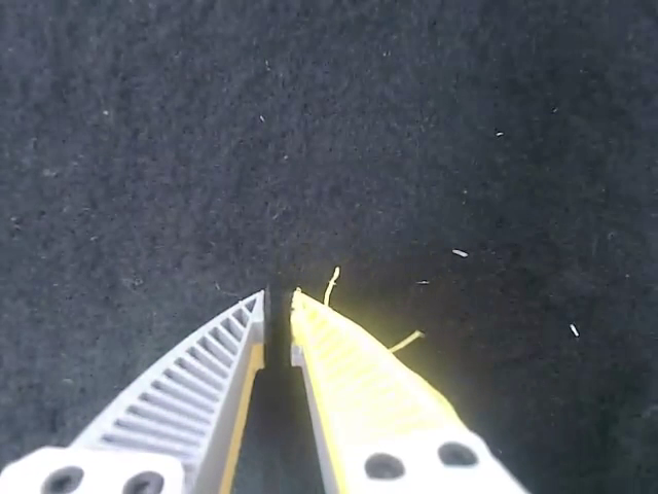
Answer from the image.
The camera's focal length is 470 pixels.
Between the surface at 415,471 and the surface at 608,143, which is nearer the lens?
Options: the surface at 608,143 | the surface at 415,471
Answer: the surface at 415,471
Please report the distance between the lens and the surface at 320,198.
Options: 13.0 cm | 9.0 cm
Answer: 13.0 cm
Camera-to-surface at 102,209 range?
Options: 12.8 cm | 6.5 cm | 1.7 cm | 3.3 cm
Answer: 12.8 cm
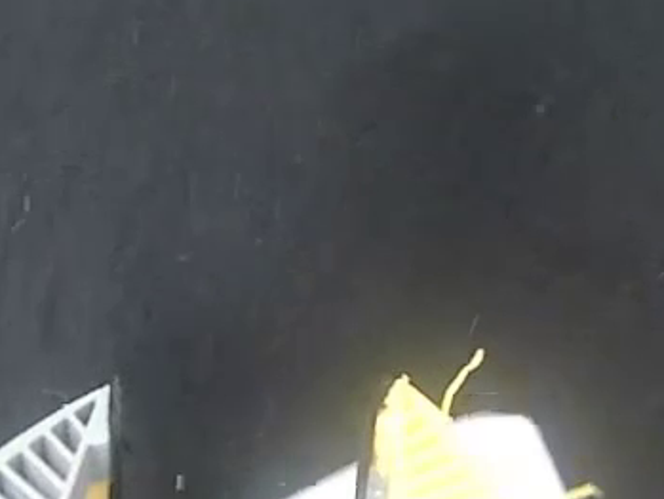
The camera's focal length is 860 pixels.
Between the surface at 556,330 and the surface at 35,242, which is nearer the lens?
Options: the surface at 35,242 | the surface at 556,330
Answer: the surface at 35,242
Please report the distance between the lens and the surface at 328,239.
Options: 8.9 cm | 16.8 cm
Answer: 16.8 cm
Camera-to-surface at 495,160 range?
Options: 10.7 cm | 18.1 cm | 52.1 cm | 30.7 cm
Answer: 18.1 cm
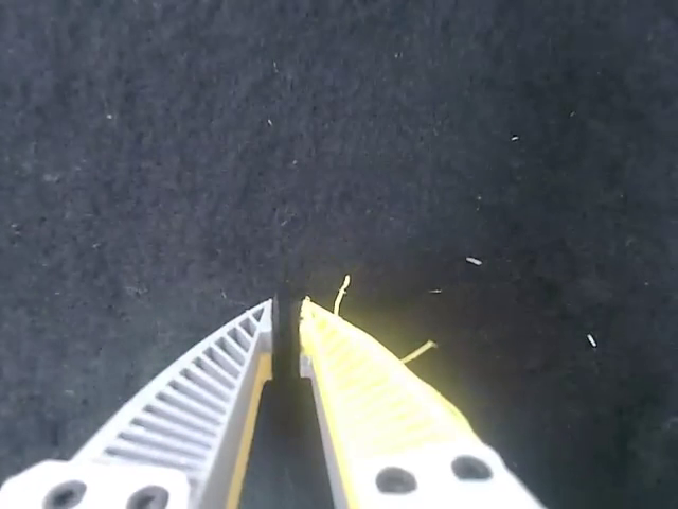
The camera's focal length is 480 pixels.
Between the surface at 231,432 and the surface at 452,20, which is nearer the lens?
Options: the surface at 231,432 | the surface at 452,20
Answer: the surface at 231,432
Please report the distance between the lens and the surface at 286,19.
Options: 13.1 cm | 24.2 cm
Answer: 13.1 cm
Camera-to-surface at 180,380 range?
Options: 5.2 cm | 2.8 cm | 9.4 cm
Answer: 9.4 cm
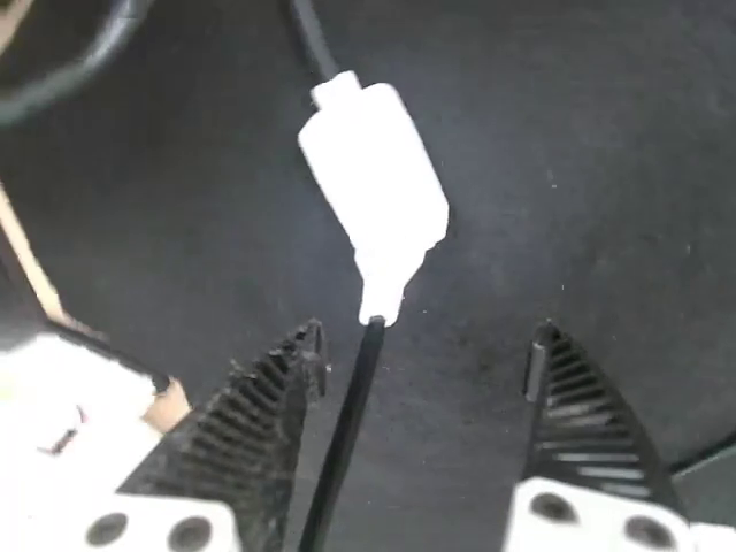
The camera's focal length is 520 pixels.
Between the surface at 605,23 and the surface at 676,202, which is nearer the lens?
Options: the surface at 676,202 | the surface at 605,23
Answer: the surface at 605,23
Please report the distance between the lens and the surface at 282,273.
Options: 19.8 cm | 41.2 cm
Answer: 19.8 cm
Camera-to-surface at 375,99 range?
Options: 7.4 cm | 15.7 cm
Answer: 15.7 cm
